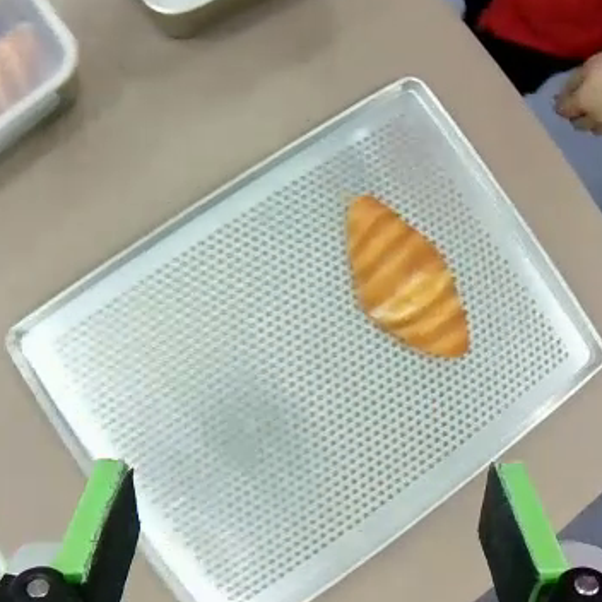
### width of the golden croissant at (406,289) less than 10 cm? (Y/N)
Y

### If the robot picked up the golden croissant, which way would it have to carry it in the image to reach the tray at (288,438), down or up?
down

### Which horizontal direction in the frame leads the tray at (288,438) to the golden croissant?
right

